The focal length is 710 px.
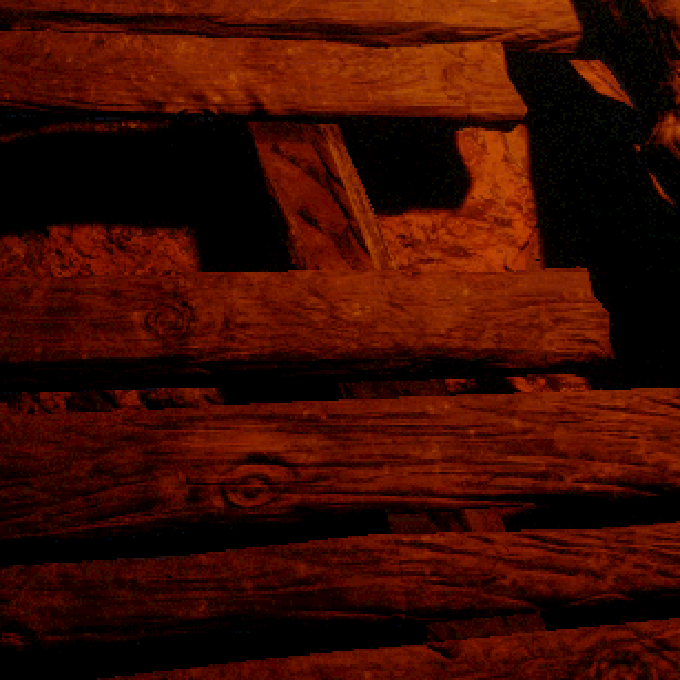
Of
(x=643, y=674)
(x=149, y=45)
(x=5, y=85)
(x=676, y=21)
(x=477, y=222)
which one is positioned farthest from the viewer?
(x=477, y=222)

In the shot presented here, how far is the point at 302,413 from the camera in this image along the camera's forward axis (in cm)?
147

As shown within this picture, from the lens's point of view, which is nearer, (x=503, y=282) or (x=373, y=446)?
(x=373, y=446)

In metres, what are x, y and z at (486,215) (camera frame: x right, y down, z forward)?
(0.40, -0.35, 2.17)

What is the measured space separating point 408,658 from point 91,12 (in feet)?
5.52

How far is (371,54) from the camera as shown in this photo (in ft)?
6.45

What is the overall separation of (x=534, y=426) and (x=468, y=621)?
0.43 meters

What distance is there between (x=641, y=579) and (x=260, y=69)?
145 centimetres

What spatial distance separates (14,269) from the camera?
1784 millimetres

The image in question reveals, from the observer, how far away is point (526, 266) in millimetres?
2153

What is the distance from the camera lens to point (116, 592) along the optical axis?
47.6 inches

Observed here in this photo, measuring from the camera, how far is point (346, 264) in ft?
5.74

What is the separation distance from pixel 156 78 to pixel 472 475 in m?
1.20

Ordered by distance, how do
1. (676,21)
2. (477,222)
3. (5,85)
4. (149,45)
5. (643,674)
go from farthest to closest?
(477,222), (676,21), (149,45), (5,85), (643,674)

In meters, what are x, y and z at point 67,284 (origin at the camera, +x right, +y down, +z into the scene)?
(-0.58, -0.12, 1.43)

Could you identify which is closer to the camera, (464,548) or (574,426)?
(464,548)

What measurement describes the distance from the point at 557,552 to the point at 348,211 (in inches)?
36.0

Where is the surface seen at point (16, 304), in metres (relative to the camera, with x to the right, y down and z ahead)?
(-0.67, -0.07, 1.38)

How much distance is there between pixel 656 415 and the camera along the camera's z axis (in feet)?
5.58

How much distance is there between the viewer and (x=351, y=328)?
1568 millimetres

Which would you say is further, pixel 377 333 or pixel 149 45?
pixel 149 45

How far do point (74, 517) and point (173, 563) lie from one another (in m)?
0.21

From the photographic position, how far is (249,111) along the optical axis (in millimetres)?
1792
